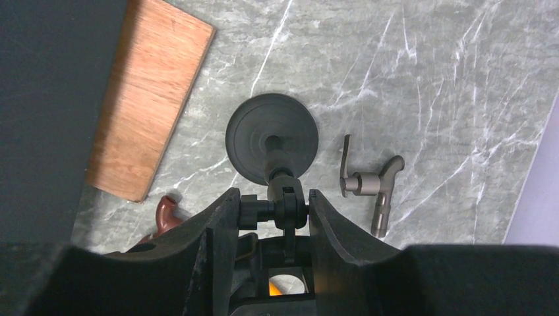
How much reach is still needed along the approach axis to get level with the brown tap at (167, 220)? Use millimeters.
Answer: About 77mm.
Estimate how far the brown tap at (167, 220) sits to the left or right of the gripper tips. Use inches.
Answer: 5.2in left.
